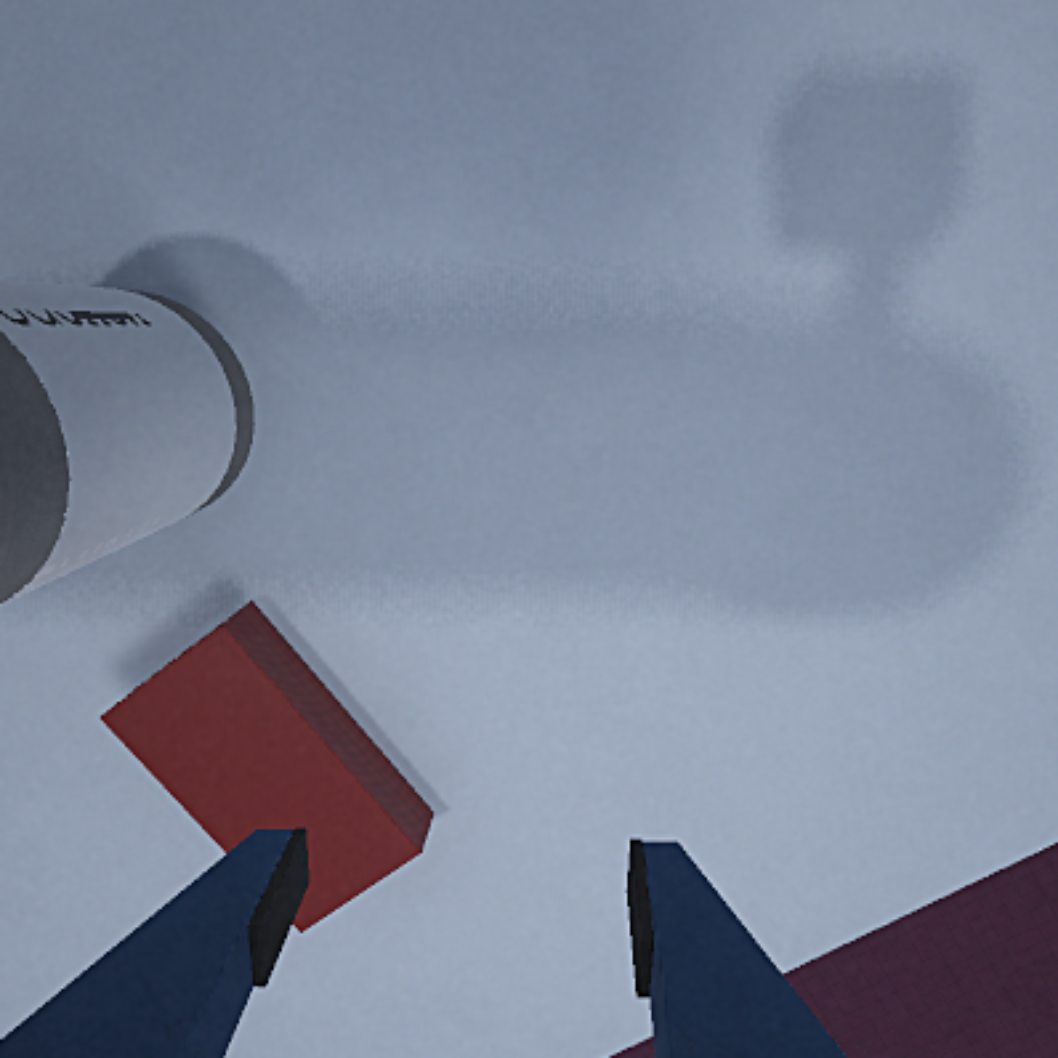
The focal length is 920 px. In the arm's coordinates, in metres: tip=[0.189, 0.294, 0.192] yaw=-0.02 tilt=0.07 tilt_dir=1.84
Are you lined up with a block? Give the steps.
Block: pixel (272, 758)
Spot straight below the gripper: (535, 553)
Gap right in the picture ≈ -0.075 m
Gap up in the picture ≈ -0.060 m
Picture right, in the arm's axes = (cos(yaw), sin(yaw)) = (cos(-0.02), sin(-0.02)) = (1.000, -0.020)
Picture up, in the arm's axes = (-sin(yaw), cos(yaw)) = (0.020, 1.000)
Move = gap right · picture right + gap up · picture up = -0.075 · (1.000, -0.020) + (-0.060) · (0.020, 1.000) = (-0.076, -0.058) m
New position = tip + move = (0.189, 0.294) + (-0.076, -0.058) = (0.113, 0.236) m
Length of the move = √((-0.076)² + (-0.058)²) = 0.096 m
Lined up (within 0.02 m)? 0.096 ≥ 0.02, so no
